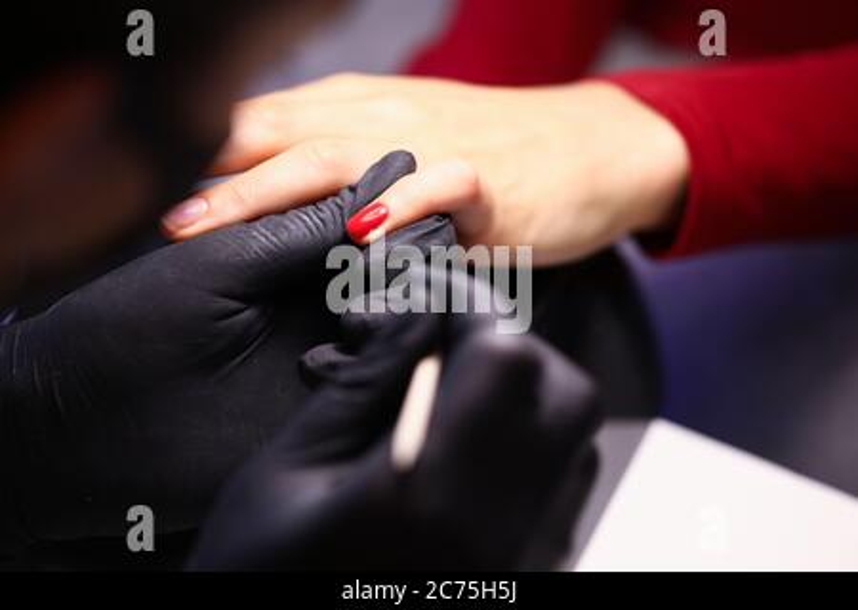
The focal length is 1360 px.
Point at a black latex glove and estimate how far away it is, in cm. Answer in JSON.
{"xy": [456, 479], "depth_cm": 35.3}
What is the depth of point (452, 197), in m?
0.451
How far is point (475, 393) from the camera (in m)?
0.348
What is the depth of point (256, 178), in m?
0.446
